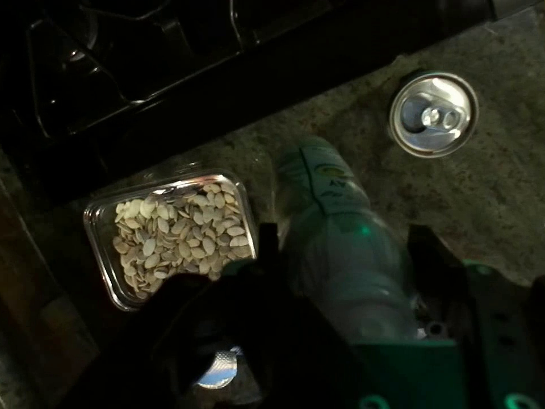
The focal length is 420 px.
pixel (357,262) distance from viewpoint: 14 centimetres
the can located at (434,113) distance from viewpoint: 27 centimetres
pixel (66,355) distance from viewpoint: 54 centimetres
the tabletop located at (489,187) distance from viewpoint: 43 centimetres
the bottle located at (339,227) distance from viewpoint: 15 centimetres
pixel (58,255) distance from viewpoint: 55 centimetres
